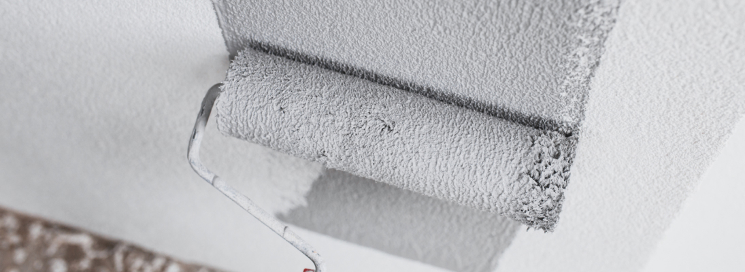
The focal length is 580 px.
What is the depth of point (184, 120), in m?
0.48
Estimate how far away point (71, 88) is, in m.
0.49
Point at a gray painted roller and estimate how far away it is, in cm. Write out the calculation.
Position in the image: (397, 136)
Endpoints: (224, 88), (564, 186)
Span in pixels = √((564 − 224)² + (186 − 88)²) = 354 px
Physical span ≈ 22.0 cm
Depth = focal length × physical span / span in pixels = 580 × 22.0 / 354 = 36.0 cm
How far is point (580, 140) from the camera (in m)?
0.37
